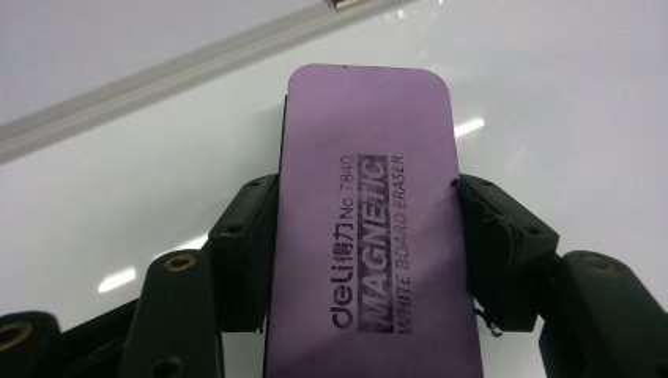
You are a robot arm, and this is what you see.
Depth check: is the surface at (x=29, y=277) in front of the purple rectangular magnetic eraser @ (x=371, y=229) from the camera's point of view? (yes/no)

No.

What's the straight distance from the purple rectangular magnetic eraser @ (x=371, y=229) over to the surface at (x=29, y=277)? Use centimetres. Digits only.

12.5

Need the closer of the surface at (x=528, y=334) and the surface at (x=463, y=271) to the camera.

surface at (x=463, y=271)

